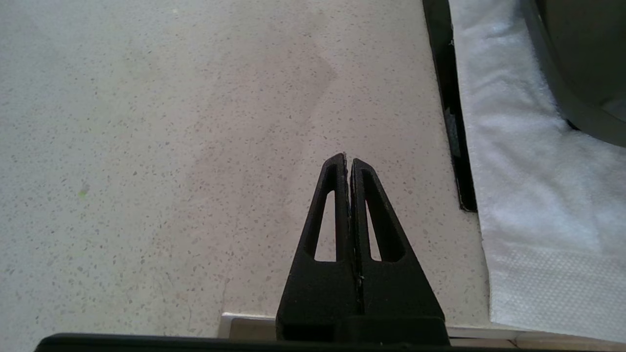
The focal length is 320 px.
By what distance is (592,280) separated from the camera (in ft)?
0.790

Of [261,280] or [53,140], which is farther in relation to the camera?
[53,140]

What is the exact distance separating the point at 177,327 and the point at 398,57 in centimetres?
33.4

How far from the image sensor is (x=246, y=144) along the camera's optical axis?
0.291 meters

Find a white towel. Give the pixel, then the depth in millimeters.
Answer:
[519,162], 286 millimeters

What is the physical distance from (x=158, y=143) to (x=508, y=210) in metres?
0.312

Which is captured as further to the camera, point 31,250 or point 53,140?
point 53,140

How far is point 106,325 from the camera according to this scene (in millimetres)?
219

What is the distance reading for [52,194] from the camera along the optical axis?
0.264 metres

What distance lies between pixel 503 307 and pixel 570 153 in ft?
0.529

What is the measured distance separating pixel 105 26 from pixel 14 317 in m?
0.315

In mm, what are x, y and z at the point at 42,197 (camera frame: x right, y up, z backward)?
(-226, -14, -262)

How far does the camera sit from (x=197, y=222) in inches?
10.02

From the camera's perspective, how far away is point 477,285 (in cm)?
24.1

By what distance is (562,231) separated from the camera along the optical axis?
0.256 meters

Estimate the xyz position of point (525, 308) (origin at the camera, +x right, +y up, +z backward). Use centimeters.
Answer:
(15.7, -9.6, -23.5)

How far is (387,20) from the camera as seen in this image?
38.5cm

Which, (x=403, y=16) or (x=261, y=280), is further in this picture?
(x=403, y=16)
